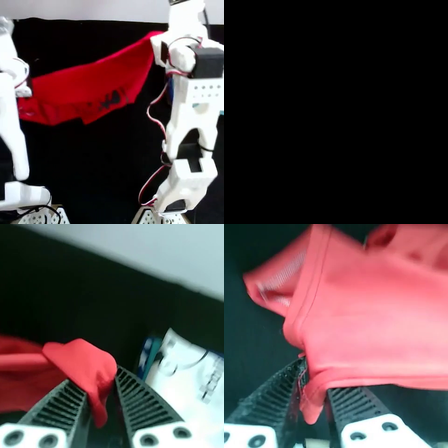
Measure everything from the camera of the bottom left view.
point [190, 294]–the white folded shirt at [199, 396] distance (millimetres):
226
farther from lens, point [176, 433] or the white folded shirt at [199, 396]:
white folded shirt at [199, 396]
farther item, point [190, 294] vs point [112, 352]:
point [190, 294]
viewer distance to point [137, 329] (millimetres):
393
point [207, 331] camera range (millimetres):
414
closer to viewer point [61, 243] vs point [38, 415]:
point [38, 415]
